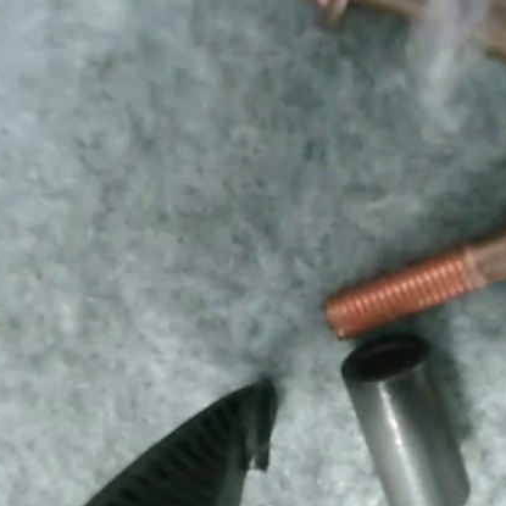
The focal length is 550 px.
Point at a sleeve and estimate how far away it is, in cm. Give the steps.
Pixel: (404, 427)
Endpoints: (366, 440), (449, 416)
Size in the image = √((449 - 366)² + (440 - 416)²) = 86 px
True size ≈ 1.8 cm
Distance from the camera = focal length × true size / size in the image = 550 × 1.8 / 86 = 11.5 cm
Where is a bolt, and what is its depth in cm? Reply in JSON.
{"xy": [491, 267], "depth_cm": 10.5}
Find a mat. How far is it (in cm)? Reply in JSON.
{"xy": [90, 183], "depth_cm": 10.8}
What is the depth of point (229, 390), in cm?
12.5
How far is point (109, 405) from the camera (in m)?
0.126
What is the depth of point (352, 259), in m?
0.113
